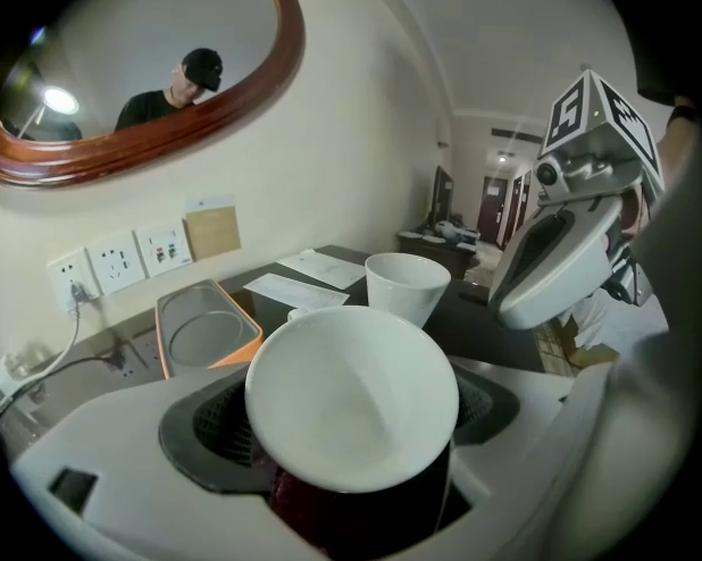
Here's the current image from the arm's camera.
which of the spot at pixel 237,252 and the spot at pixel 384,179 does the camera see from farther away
spot at pixel 384,179
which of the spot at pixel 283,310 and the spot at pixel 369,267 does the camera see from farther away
spot at pixel 283,310
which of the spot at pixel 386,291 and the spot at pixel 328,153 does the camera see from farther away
spot at pixel 328,153
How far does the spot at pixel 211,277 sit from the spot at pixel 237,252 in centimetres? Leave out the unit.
7.8
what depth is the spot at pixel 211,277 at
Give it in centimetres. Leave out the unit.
29.9
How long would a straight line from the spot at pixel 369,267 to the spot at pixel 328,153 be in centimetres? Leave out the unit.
47.8
